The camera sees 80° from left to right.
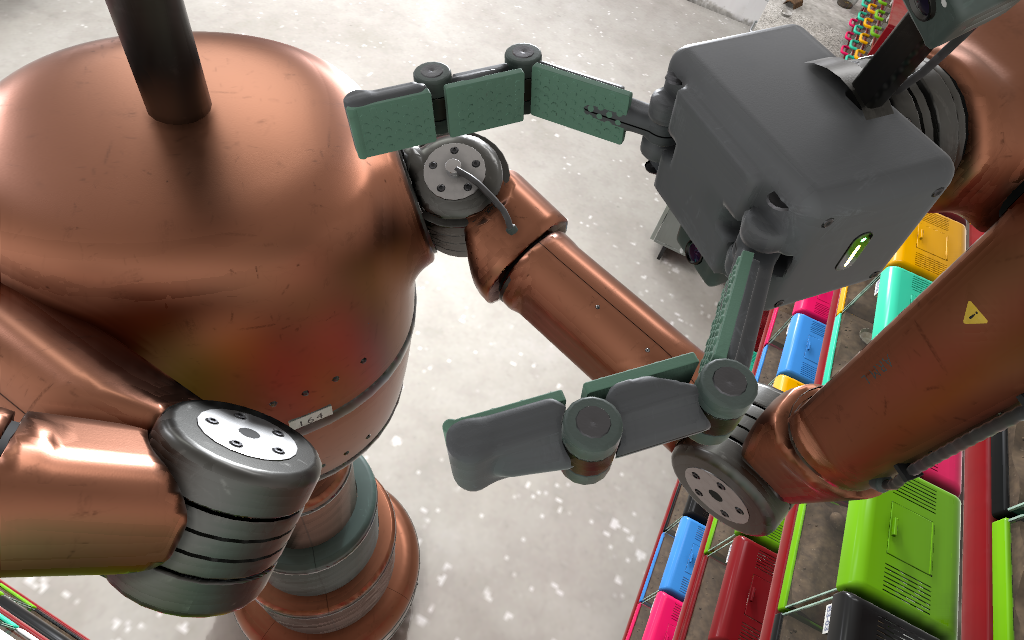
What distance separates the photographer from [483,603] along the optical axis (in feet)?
6.158

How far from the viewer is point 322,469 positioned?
2.476ft

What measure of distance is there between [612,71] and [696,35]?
34.47 inches

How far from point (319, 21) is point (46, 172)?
3.531 meters

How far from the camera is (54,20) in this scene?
313.2 cm

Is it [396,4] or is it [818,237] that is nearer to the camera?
[818,237]

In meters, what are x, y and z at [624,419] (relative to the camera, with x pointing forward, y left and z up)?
(0.164, -0.030, -0.027)

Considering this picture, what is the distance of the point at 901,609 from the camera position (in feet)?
2.598

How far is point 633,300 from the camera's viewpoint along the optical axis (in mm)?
553

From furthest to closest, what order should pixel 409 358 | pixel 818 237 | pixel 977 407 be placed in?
pixel 409 358 > pixel 977 407 > pixel 818 237

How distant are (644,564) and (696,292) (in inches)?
49.79

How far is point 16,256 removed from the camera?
0.431 m

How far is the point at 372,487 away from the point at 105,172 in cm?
97.3

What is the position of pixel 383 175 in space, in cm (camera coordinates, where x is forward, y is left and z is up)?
(54.4, 11.5, 12.9)

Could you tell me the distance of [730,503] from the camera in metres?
0.505

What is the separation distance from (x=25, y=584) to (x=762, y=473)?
2.095 meters

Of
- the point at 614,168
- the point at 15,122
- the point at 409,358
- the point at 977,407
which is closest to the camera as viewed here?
the point at 977,407

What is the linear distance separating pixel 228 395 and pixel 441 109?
390 mm

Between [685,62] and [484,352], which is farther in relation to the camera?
[484,352]

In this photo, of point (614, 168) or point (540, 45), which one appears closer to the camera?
point (614, 168)

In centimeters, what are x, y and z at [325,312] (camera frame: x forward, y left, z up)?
(52.2, 16.0, 0.6)

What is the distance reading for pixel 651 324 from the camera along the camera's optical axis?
539 millimetres

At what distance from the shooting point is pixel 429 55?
349.3 centimetres
